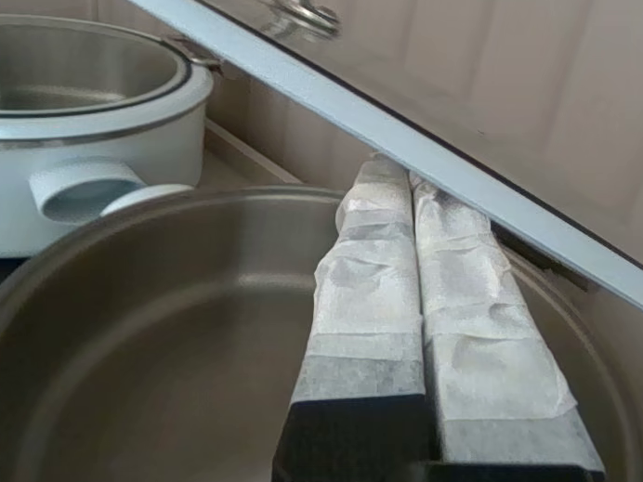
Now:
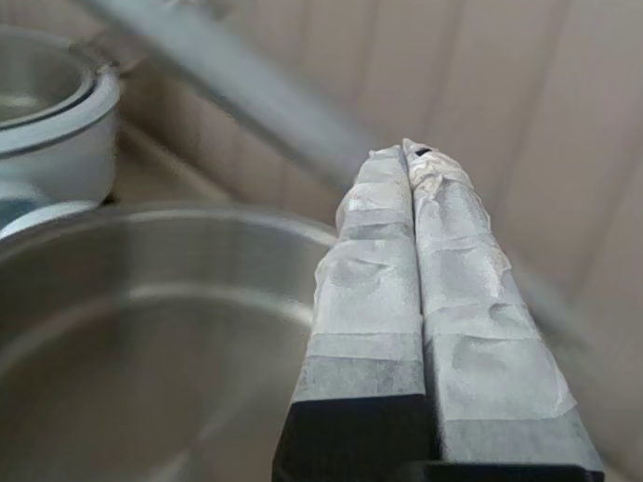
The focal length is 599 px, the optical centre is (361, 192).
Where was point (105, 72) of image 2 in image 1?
[197, 63]
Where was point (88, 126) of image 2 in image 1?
[182, 114]
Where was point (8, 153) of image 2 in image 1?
[105, 135]
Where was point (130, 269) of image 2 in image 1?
[228, 255]
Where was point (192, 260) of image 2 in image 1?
[291, 248]
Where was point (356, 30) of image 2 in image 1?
[466, 11]
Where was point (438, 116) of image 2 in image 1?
[558, 98]
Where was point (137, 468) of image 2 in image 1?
[240, 462]
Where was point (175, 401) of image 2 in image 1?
[275, 394]
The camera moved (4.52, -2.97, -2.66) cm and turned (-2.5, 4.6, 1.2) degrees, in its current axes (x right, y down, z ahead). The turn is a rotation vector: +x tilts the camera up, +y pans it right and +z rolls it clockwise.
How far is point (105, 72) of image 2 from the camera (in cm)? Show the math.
Match in image 1: (197, 63)
Lens distortion: small
Without the rotation = (197, 63) rotated by (2.5, -4.6, -1.2) degrees = (139, 36)
Parallax in y = 36 - 72 = -36 px
Pixels from centre = 36 - 192 = -156 px
Depth = (focal length * move down - pixels from centre * move ahead) / parallax = (599 * (-2.97) - (-156) * (-2.66)) / (-36) = (-1779.03 - 414.96) / (-36) = -2193.99 / (-36) = 60.9 cm
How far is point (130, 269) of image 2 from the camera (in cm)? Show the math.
Match in image 1: (228, 255)
Lens distortion: small
Without the rotation = (228, 255) rotated by (2.5, -4.6, -1.2) degrees = (178, 233)
Parallax in x = 178 - 130 = 48 px
Pixels from centre = 178 - 361 = -183 px
Depth = (focal length * move right - pixels from centre * move ahead) / parallax = (599 * 4.52 - (-183) * (-2.66)) / 48 = (2707.48 - 486.78) / 48 = 2220.7 / 48 = 46.3 cm
